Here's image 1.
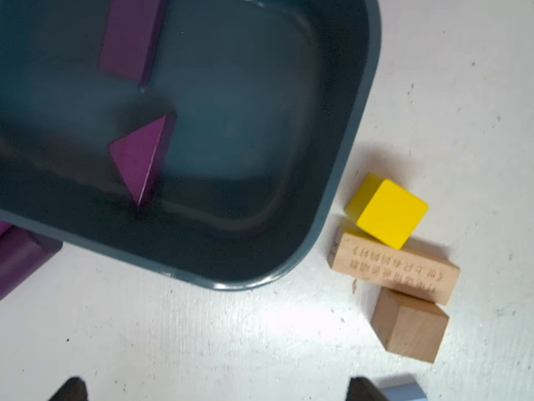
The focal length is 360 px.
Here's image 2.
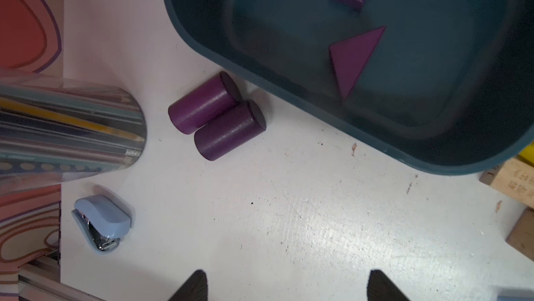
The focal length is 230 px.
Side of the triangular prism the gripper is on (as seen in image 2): left
